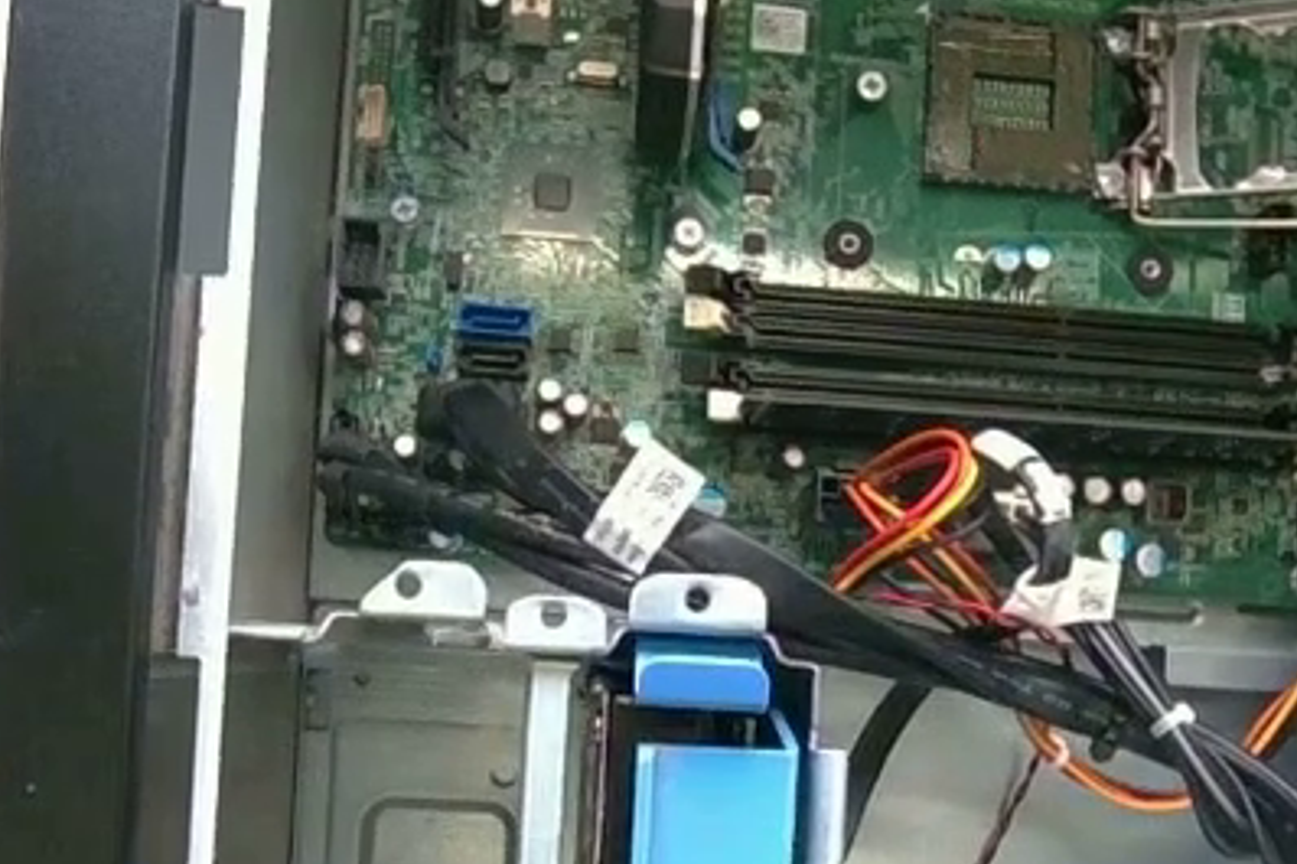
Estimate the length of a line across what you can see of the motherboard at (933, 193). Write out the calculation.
Physical span ≈ 22.6 cm
Endpoints: (345, 164), (1288, 212)
Apparent span = √((1288 − 345)² + (212 − 164)²) = 944 px
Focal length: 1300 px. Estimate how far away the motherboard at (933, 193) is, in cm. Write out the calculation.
Depth = focal length × physical span / apparent span = 1300 × 22.6 / 944 = 31.1 cm
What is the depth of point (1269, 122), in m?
0.32
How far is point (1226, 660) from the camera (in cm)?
32.2
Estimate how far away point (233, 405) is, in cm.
15.1
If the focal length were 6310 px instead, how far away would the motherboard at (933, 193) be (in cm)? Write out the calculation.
Depth = focal length × physical span / apparent span = 6310 × 22.6 / 944 = 151.1 cm
